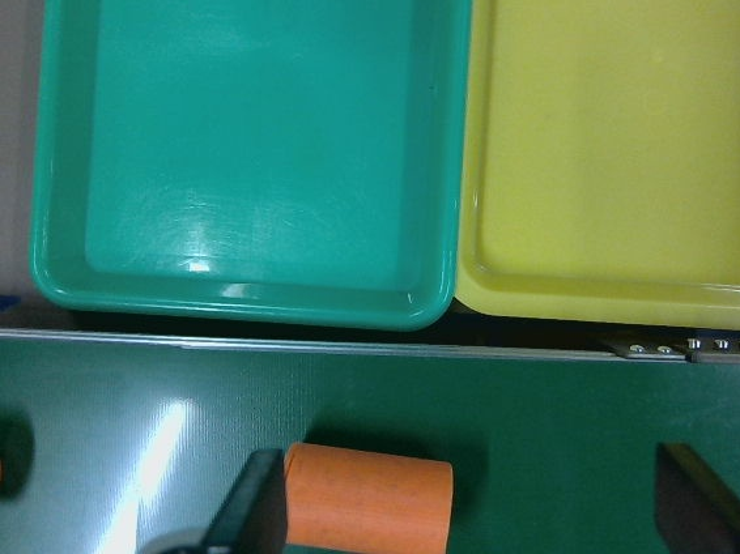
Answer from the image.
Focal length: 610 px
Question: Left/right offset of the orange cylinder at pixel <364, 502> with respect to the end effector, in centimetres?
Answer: 4 cm to the left

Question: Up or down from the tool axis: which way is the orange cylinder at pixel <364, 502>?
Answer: down

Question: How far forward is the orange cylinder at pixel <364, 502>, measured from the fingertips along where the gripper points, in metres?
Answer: 0.11 m

